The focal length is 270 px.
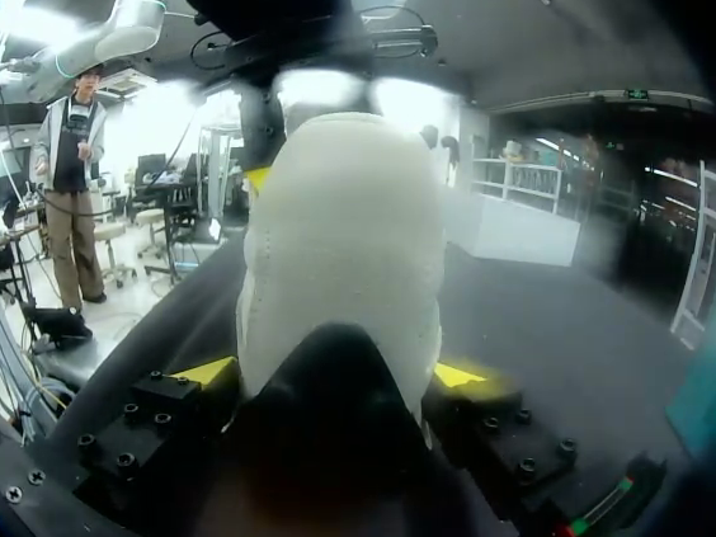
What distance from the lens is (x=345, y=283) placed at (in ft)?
0.234

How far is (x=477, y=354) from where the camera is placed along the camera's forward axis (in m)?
0.167

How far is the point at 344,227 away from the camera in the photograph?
72mm

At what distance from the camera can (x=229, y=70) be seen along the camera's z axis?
4.12 inches

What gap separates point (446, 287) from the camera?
0.910ft

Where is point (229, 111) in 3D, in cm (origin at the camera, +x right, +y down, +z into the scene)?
(-88.7, -112.7, 150.5)

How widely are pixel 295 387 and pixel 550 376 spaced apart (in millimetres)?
178

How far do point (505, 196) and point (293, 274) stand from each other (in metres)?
4.509

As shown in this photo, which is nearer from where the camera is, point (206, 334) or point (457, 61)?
point (206, 334)

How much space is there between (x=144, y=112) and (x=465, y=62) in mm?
5889

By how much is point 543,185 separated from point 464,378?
3.864m

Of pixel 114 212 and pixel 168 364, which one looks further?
pixel 114 212

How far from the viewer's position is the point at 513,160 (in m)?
3.344

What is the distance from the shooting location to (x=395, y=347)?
0.076m

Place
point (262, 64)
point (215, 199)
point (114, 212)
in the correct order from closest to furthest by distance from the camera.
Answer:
1. point (262, 64)
2. point (215, 199)
3. point (114, 212)

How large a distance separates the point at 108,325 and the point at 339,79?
5.965 ft

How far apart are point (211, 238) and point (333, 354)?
1.970m

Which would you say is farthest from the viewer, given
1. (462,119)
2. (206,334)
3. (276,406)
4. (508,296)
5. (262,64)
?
(462,119)

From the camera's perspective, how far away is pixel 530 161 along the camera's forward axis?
10.182 ft

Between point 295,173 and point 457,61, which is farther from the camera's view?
point 457,61

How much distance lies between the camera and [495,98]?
3.740 meters

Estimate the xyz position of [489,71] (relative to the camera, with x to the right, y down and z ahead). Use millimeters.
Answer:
(2469, -3486, 3422)

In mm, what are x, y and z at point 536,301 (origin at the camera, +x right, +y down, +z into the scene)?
(212, 38, 265)
